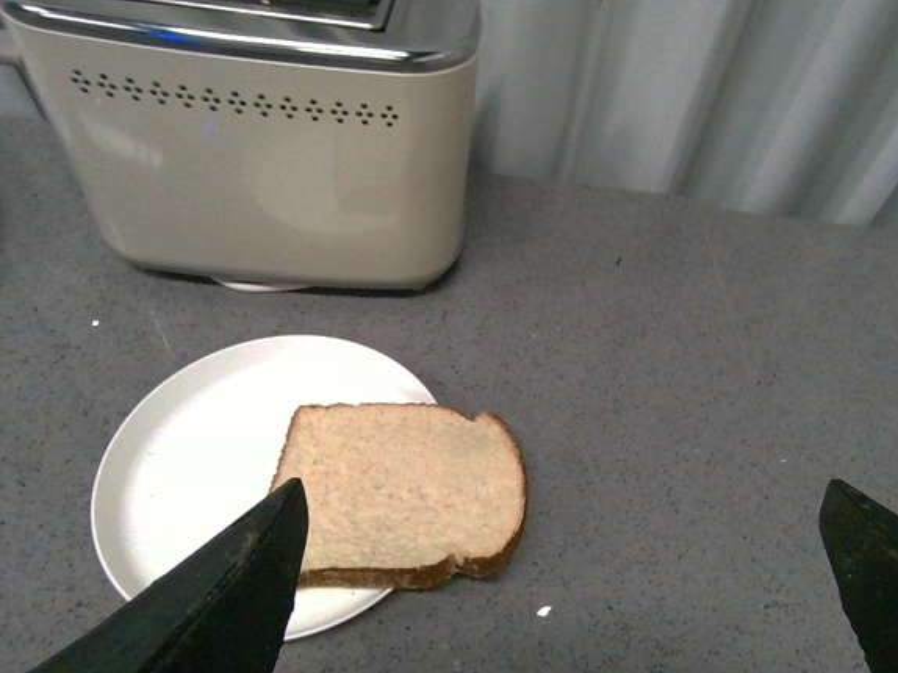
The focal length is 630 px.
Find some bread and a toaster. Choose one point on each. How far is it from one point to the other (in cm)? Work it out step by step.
Bread: at (415, 485), depth ≈ 32.8 cm
Toaster: at (262, 129), depth ≈ 34.3 cm
Gap in the image plane ≈ 21.3 cm
Depth gap = 34.3 - 32.8 = 1.5 cm
Distance = sqrt(gap in the image plane^2 + depth gap^2) = sqrt(21.3^2 + 1.5^2) = 21.4 cm
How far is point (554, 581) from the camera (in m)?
0.33
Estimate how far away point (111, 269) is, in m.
0.44
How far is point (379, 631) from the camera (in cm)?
30.4
